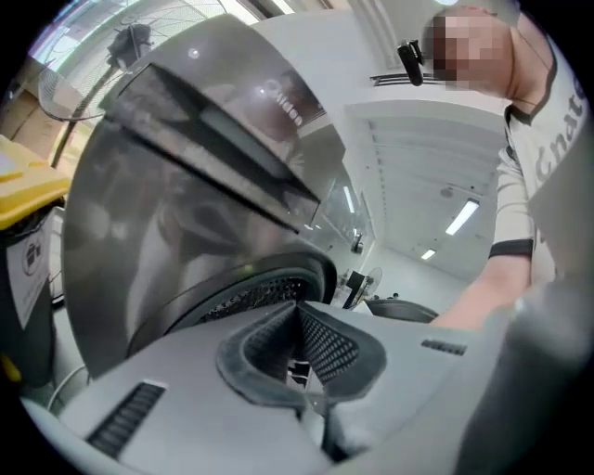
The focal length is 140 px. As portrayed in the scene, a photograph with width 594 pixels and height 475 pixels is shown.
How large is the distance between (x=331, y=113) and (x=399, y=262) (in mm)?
5612

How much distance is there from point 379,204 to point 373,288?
197.1cm

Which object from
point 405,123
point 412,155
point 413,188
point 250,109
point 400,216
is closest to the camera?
point 250,109

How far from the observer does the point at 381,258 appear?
5.014 meters

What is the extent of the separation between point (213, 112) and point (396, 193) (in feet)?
10.914

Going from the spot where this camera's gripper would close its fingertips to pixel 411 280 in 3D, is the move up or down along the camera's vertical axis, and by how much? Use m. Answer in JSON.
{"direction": "down", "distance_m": 1.700}

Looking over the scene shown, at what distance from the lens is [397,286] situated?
4361 millimetres

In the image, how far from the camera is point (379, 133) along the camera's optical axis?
5.050 feet

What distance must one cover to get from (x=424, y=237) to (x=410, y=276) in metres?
1.948

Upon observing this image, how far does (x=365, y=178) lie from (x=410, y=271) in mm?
4520

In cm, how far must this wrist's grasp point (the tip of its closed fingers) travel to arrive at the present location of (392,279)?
605.5

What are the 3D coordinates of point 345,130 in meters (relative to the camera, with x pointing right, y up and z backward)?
(0.611, 1.216, -1.373)

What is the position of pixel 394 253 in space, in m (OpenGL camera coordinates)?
(4.016, -0.800, -4.838)

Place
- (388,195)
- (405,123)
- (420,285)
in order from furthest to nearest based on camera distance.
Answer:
(420,285) → (388,195) → (405,123)

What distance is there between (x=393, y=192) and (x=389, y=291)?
12.852ft

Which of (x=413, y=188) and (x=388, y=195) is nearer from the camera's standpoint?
(x=413, y=188)

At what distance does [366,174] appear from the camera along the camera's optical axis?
2.107 metres

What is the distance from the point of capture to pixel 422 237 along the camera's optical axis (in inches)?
124.69

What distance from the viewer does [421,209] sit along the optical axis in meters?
2.323

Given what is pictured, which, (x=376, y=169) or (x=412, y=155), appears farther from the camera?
(x=376, y=169)

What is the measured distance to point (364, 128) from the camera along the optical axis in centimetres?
150.4

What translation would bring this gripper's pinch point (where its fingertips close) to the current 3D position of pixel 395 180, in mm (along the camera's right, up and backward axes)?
(1884, 1042, -2063)

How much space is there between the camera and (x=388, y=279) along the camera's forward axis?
462.6 centimetres

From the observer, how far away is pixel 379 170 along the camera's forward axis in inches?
86.90

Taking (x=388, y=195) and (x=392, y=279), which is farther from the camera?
(x=392, y=279)

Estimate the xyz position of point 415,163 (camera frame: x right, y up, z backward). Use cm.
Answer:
(182.4, 105.1, -158.1)

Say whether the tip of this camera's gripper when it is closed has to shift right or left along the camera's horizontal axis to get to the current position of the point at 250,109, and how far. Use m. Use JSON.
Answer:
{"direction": "left", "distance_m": 0.042}
